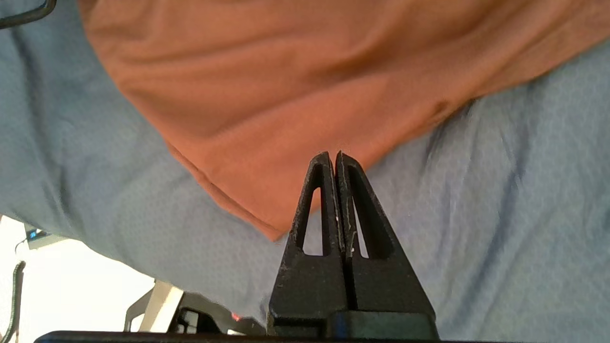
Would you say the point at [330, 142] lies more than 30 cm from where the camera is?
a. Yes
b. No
b
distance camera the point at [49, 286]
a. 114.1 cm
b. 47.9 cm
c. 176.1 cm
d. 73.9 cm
a
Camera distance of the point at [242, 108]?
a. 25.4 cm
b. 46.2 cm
a
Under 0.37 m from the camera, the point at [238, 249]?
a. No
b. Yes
b
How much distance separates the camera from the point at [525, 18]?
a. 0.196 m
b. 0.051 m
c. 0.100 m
a
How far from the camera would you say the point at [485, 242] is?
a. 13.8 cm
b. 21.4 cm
b
